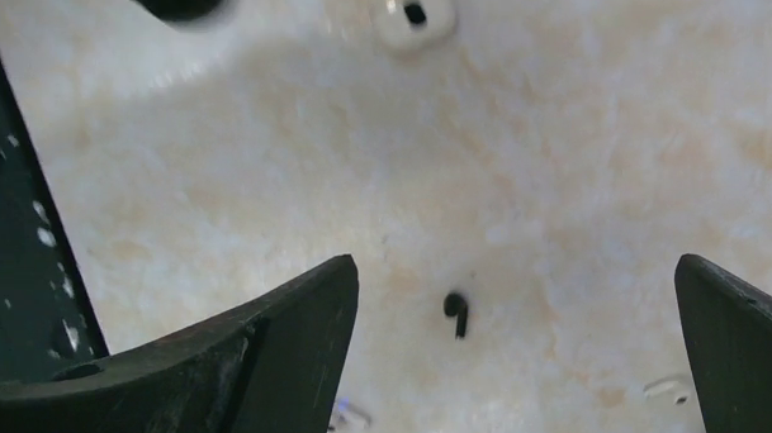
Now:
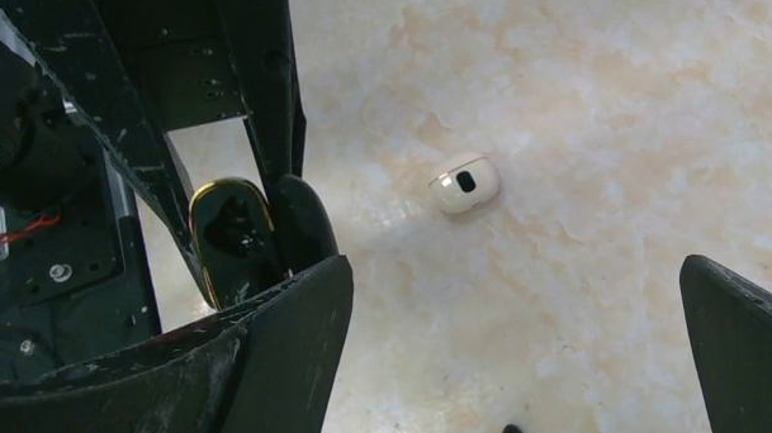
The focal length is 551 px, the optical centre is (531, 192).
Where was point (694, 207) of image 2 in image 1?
[678, 68]
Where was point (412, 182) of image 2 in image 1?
[349, 7]
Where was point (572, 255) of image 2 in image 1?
[535, 112]
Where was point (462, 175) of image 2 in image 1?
[411, 5]
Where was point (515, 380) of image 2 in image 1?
[461, 246]
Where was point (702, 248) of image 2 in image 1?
[680, 117]
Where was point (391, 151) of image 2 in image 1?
out of view
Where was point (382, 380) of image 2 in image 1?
[313, 238]
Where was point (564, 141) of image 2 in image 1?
out of view
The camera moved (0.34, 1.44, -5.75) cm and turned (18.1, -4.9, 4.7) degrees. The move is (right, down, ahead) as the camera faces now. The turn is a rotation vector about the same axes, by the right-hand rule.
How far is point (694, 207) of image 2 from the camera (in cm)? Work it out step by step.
In image 1: (678, 68)
Lens distortion: small
Without the rotation = (678, 68) rotated by (-18.1, 4.9, -4.7) degrees = (722, 230)
Disparity in x = 722 - 694 = 28 px
Pixels from centre = 722 - 531 = 191 px
Depth = (focal length * move right - pixels from centre * move ahead) / disparity = (551 * 0.34 - 191 * (-5.75)) / 28 = (187.34 - (-1098.25)) / 28 = 1285.59 / 28 = 45.9 cm
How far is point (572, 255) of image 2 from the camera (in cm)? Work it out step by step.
In image 1: (535, 112)
Lens distortion: small
Without the rotation = (535, 112) rotated by (-18.1, 4.9, -4.7) degrees = (583, 285)
Disparity in y = 285 - 255 = 30 px
Pixels from centre = 285 - 192 = 93 px
Depth = (focal length * move down - pixels from centre * move ahead) / disparity = (551 * 1.44 - 93 * (-5.75)) / 30 = (793.44 - (-534.75)) / 30 = 1328.19 / 30 = 44.3 cm
